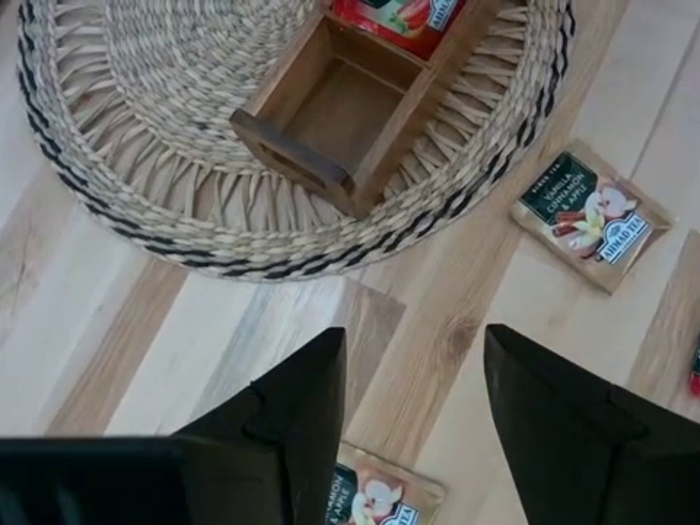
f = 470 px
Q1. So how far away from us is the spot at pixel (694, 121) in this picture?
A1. Close to 27.7 centimetres.

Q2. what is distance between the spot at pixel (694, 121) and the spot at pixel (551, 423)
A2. I'd say 29.6 centimetres.

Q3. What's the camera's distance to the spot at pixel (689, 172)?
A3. That's 27.3 centimetres.

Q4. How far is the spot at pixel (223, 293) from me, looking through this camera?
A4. The camera is 29.6 centimetres from the spot at pixel (223, 293).

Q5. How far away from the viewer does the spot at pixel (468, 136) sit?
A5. The camera is 28.9 centimetres from the spot at pixel (468, 136).

